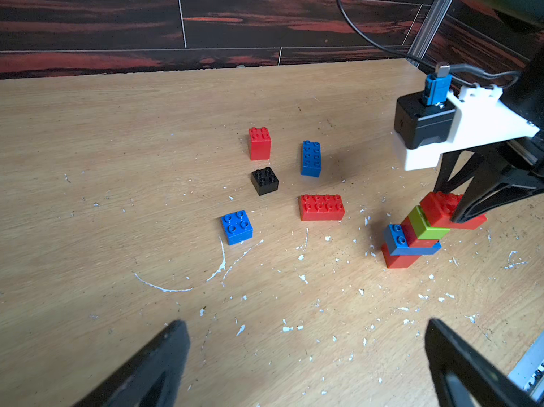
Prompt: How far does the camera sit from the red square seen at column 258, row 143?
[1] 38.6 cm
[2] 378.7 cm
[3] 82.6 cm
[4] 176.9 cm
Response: 1

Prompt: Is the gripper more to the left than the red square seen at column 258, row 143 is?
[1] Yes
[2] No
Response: 2

